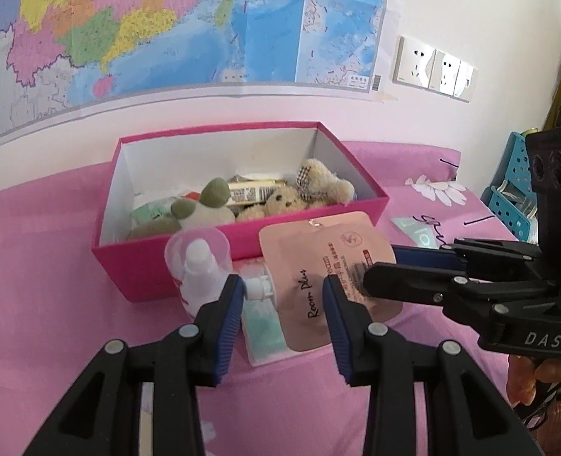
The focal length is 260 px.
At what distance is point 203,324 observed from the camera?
85 mm

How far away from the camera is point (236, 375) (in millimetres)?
193

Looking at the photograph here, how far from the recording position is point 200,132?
30.2cm

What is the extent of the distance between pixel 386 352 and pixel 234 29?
357 millimetres

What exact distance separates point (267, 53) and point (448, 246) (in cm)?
31.6

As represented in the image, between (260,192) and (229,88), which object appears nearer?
(260,192)

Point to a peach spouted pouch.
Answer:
(325, 270)

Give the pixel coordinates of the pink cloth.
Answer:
(44, 289)

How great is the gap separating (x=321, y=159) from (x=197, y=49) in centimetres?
23.7

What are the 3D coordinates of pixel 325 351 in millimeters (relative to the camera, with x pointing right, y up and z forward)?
(41, -114, 214)

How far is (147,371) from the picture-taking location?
0.210 ft

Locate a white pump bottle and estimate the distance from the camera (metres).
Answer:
[199,273], 0.153 metres

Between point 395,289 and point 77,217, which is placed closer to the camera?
point 395,289

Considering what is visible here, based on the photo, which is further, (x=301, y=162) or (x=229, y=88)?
(x=301, y=162)

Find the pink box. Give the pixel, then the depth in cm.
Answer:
(247, 243), 21.6 cm

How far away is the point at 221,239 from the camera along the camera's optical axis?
0.530 ft

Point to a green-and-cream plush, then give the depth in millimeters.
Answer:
[202, 211], 238 millimeters

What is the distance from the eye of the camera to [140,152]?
0.287m

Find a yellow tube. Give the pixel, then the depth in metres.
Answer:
(251, 192), 0.272 metres

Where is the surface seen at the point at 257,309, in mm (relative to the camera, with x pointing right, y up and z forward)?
(-17, -62, 188)

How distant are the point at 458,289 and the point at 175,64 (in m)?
0.365

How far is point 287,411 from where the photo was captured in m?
0.175

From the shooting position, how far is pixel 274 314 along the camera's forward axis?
18.6cm
